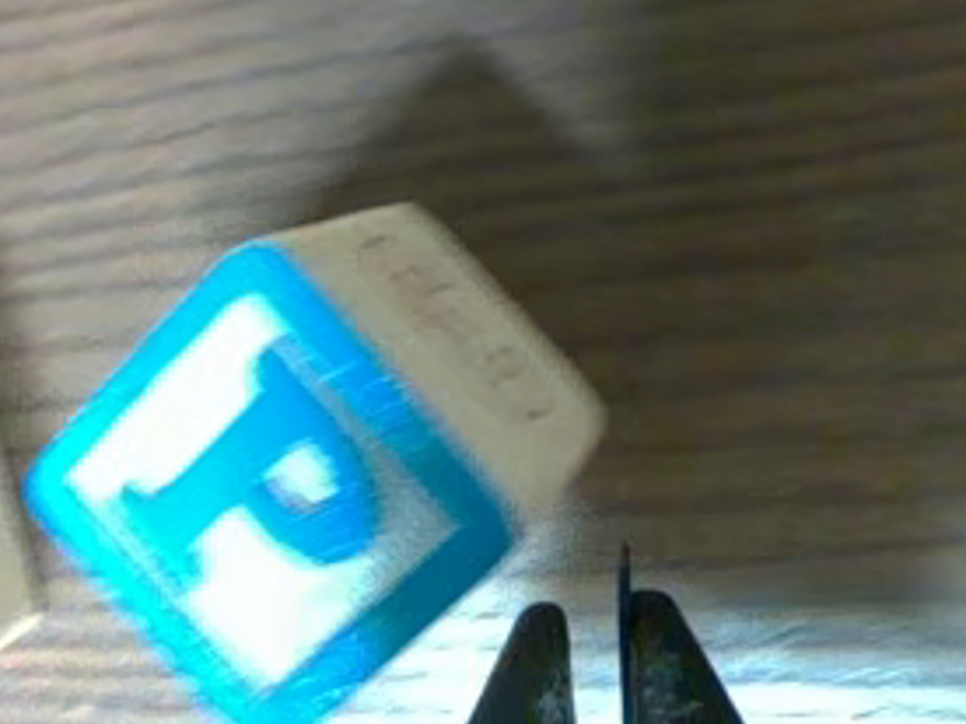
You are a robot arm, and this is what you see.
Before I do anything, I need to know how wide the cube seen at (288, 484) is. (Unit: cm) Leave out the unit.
4.0

